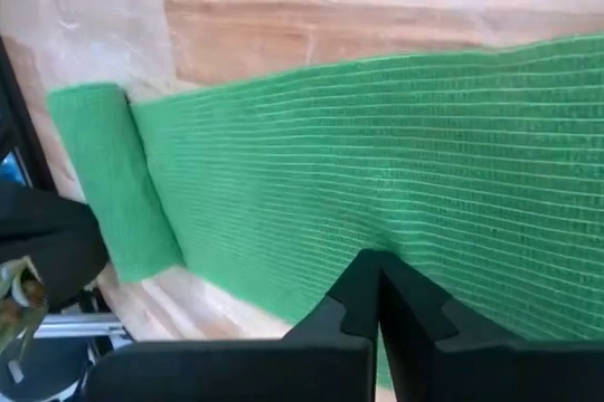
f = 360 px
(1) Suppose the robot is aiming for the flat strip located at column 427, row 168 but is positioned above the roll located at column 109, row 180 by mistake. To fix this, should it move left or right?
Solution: Right.
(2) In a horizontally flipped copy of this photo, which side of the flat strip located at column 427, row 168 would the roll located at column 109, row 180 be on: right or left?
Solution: Right.
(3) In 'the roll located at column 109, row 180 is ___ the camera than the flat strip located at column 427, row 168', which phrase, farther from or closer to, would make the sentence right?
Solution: Farther from.
